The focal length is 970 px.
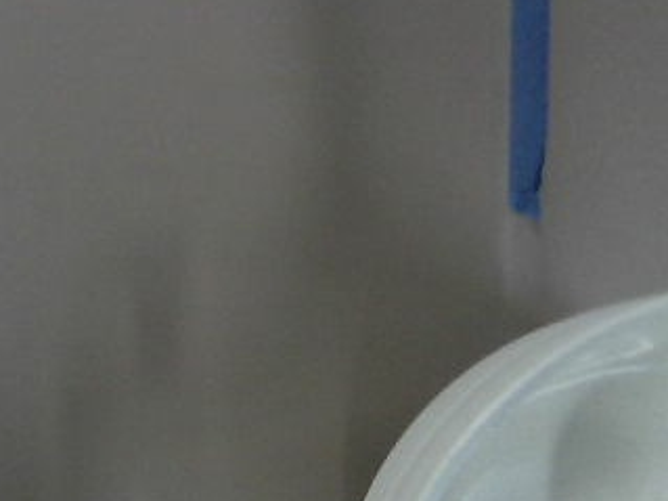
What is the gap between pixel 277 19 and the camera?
0.744 feet

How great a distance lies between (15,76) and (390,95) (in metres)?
0.087

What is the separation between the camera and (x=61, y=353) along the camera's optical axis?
21.6 centimetres

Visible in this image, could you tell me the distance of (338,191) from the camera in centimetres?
23.3

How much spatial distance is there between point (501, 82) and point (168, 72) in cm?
8.0

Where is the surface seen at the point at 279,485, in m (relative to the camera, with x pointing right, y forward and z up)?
(-0.013, 0.233, -0.057)

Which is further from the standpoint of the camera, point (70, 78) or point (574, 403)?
point (574, 403)

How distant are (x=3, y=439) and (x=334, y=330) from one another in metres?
0.082

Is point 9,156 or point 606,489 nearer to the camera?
point 9,156

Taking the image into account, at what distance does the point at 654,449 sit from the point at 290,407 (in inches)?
3.64

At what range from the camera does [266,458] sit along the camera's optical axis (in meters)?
0.232

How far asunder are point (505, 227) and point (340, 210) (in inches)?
1.67

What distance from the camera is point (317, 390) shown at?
0.235 meters

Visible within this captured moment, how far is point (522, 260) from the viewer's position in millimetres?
248

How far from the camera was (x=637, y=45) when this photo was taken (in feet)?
0.833

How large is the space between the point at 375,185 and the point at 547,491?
0.088m

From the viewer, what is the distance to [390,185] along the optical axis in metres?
0.237

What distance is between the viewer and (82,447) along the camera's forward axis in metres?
0.218

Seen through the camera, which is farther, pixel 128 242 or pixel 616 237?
pixel 616 237

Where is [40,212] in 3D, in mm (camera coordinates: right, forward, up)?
(-66, 213, 9)

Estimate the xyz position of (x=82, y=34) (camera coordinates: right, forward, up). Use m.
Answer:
(-0.055, 0.214, 0.048)
